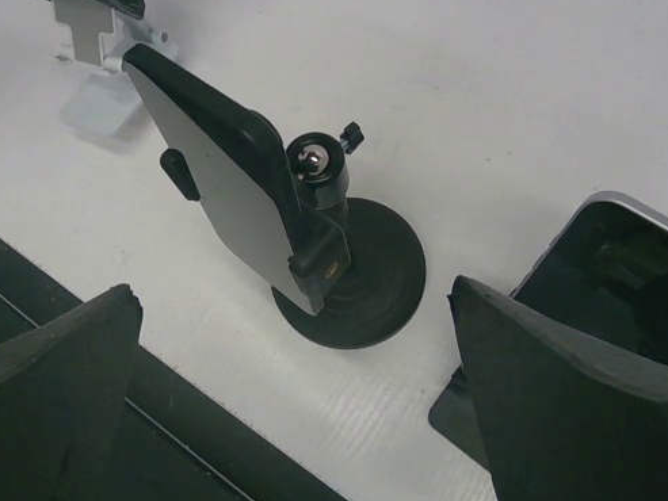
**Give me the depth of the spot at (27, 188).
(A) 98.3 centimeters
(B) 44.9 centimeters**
B

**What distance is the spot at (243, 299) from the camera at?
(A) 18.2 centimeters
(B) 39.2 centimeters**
B

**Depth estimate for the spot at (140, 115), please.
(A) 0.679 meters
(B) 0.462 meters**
B

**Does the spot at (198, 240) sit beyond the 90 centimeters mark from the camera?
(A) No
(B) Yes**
A

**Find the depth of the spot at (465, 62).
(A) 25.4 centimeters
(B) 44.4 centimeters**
B

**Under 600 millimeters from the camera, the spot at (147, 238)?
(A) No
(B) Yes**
B

